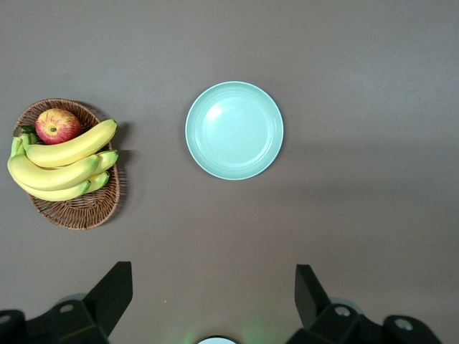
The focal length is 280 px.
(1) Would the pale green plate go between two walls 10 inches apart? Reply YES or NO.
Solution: YES
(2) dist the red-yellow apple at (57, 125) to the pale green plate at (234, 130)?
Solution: 13.3 inches
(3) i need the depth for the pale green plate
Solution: 22.8 inches
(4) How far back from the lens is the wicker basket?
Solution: 24.3 inches
